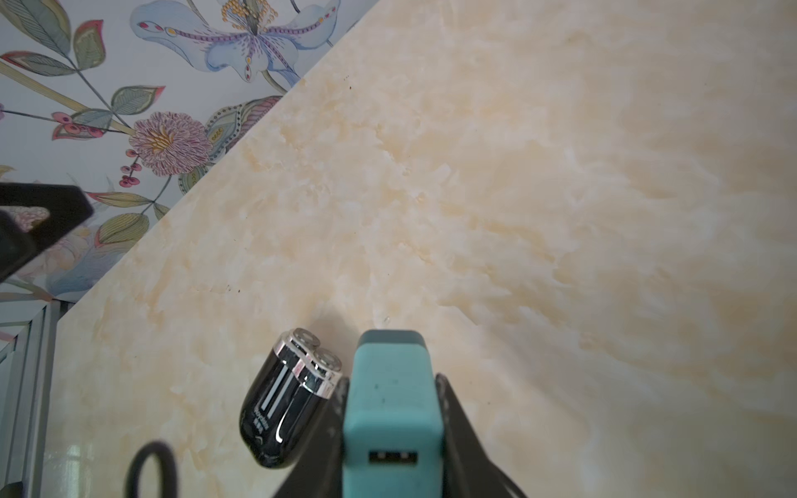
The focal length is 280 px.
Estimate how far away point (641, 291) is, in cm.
15.0
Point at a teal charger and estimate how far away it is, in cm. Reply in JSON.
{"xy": [394, 419], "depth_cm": 6.9}
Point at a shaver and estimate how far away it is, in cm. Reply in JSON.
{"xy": [297, 377], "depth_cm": 17.3}
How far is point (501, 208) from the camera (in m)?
0.196
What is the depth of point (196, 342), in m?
0.262
